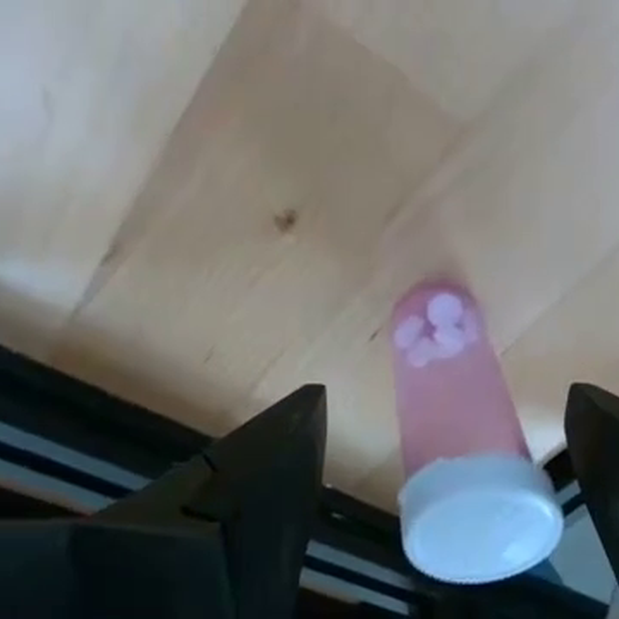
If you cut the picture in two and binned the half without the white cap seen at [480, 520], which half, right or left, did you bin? left
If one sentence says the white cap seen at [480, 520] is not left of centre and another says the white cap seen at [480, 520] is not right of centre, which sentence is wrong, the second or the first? the second
